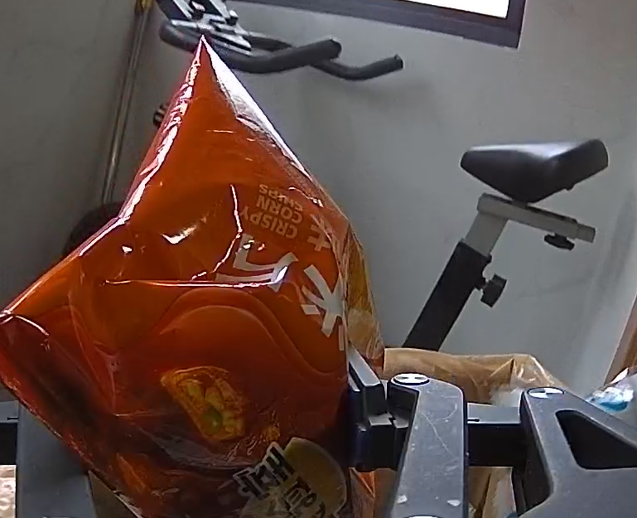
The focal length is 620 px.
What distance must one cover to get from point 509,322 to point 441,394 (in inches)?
47.11

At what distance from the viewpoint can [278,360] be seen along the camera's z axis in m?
0.094

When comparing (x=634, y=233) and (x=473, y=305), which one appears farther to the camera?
(x=473, y=305)

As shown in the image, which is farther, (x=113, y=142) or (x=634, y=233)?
(x=113, y=142)

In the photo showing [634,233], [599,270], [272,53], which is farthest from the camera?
[599,270]

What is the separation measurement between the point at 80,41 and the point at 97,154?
278 millimetres

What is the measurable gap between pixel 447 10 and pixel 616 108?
17.60 inches

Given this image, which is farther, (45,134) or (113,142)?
(113,142)

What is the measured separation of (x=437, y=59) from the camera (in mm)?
1192

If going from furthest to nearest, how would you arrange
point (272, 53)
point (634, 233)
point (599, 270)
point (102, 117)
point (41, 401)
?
point (102, 117) → point (599, 270) → point (634, 233) → point (272, 53) → point (41, 401)

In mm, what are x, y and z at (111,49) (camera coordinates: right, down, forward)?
(-483, -490, 1350)

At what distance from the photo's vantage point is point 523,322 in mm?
1219

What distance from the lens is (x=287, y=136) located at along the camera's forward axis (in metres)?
1.352

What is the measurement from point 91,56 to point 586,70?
3.494 ft

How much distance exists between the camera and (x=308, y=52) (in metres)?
0.809

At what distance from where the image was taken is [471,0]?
1290 mm

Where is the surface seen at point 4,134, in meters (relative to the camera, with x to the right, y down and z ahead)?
(-0.634, -0.245, 1.133)

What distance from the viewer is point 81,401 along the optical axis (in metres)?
0.080

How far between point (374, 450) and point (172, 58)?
144.0 centimetres

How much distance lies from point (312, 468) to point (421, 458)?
0.029m

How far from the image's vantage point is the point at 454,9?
1.297 meters

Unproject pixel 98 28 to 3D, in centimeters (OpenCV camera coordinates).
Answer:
(-49.6, -52.2, 129.1)

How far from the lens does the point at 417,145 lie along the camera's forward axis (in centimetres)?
123.8
